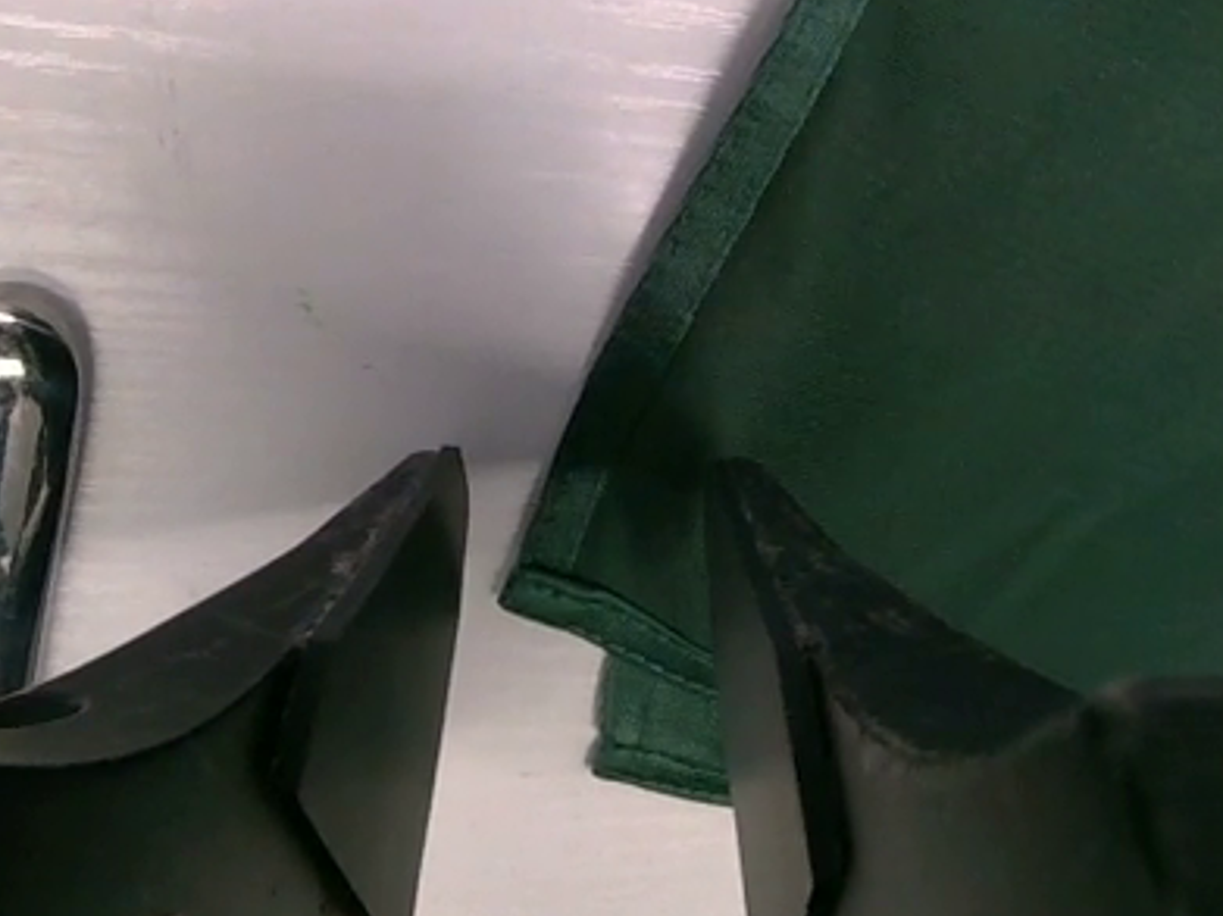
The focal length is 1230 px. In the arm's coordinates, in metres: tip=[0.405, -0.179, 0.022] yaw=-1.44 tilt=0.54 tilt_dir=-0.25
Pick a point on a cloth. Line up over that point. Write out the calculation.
Cloth: pixel (1143, 245)
Going straight down, the gripper lands at: (569, 454)
Gap right in the picture ≈ 0.078 m
Gap up in the picture ≈ 0.022 m
Picture right, in the arm's axes = (cos(yaw), sin(yaw)) = (cos(-1.44), sin(-1.44)) = (0.130, -0.991)
Picture up, in the arm's axes = (-sin(yaw), cos(yaw)) = (0.991, 0.130)
Move = gap right * picture right + gap up * picture up = 0.078 * (0.130, -0.991) + 0.022 * (0.991, 0.130) = (0.032, -0.074) m
New position = tip + move = (0.405, -0.179) + (0.032, -0.074) = (0.437, -0.253) m
Distance to move = sqrt(0.032^2 + (-0.074)^2) = 0.081 m
Lined up before moving (within 0.02 m)? 0.081 >= 0.02, so no
